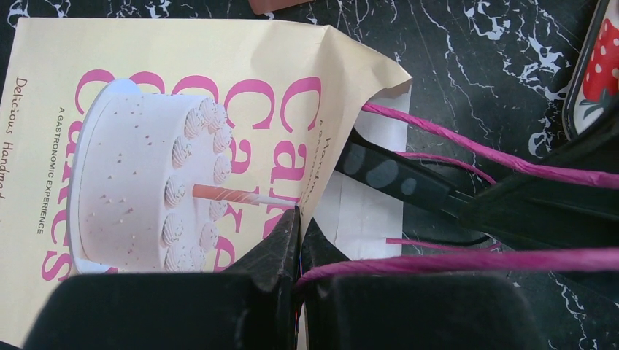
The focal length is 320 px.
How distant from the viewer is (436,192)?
0.207 m

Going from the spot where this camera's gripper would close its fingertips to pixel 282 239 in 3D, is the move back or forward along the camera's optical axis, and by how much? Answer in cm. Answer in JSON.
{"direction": "back", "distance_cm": 4.4}

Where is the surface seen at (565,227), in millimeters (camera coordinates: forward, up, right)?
(156, -25, 131)

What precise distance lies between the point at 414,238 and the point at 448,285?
10.22 inches

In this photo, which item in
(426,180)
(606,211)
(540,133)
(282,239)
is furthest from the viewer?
(540,133)

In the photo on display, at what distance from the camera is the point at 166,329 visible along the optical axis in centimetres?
3.1

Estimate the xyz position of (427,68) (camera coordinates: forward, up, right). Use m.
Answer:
(0.290, 0.102, 0.114)

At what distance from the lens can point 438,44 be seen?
291 millimetres

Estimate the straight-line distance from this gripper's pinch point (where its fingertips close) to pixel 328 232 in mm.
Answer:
139

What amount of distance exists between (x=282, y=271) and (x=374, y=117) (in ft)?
0.777

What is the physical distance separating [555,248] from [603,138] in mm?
56

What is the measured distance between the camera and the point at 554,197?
0.157 metres

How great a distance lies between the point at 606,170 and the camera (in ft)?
0.468

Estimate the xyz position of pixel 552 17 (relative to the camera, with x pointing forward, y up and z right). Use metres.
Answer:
(0.282, 0.146, 0.225)

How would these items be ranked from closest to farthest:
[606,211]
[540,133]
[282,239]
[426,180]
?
[282,239] → [606,211] → [426,180] → [540,133]

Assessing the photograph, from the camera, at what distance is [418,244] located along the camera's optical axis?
0.894 ft

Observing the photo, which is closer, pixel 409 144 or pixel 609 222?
pixel 609 222

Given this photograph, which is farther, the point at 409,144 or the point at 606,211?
the point at 409,144

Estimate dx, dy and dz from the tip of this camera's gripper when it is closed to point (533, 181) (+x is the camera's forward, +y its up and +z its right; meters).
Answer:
(0.013, 0.017, 0.122)

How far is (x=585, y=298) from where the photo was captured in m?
0.257

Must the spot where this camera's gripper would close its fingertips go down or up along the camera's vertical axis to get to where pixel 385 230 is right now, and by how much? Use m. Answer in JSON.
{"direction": "down", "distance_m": 0.027}

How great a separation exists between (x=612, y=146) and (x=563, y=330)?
19.8cm

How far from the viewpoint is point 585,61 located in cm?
26.2

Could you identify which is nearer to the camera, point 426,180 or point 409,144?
point 426,180

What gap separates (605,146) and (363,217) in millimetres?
171

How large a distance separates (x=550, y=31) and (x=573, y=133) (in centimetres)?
9.7

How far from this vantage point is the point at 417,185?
0.210 meters
